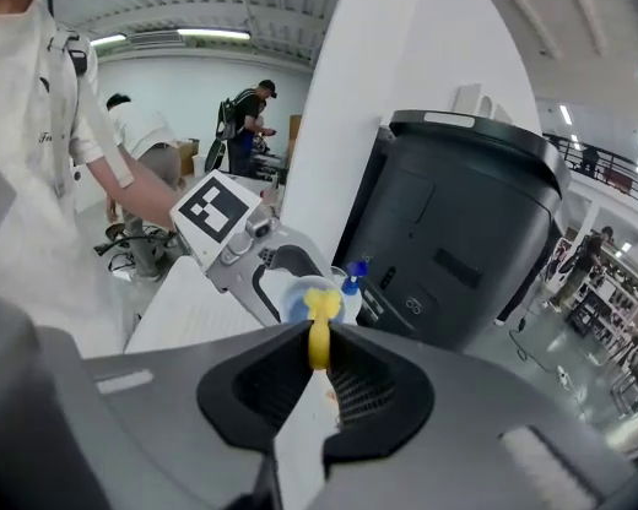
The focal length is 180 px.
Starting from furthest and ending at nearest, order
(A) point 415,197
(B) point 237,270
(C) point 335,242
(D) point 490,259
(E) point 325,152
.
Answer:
(C) point 335,242, (E) point 325,152, (A) point 415,197, (D) point 490,259, (B) point 237,270

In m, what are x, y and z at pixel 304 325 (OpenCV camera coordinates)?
(-0.008, 0.040, 0.104)

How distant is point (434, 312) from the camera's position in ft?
1.389

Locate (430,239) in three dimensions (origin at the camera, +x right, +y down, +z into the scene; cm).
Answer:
(28.1, -3.4, 42.4)

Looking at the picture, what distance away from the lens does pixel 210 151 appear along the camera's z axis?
1757 mm

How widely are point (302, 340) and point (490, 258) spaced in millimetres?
432

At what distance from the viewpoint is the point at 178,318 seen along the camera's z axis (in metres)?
0.327

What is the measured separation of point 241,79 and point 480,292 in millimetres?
4430

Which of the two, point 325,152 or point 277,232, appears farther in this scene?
point 325,152

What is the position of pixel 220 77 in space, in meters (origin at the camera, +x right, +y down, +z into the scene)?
(-1.960, -3.334, 2.349)

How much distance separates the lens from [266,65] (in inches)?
92.99

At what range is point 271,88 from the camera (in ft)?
5.508

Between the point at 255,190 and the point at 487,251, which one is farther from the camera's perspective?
the point at 255,190

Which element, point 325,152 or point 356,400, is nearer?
point 356,400

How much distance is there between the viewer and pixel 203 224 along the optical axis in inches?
6.06

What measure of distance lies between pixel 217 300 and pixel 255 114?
7.063 feet

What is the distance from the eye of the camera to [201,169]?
2.622m

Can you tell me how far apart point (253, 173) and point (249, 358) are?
1.706 meters

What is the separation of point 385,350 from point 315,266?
0.525 feet

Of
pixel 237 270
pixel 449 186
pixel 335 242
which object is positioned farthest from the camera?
pixel 335 242

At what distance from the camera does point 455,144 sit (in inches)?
12.84

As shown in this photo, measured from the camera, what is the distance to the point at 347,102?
43.0 cm

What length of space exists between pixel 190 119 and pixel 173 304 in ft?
14.165
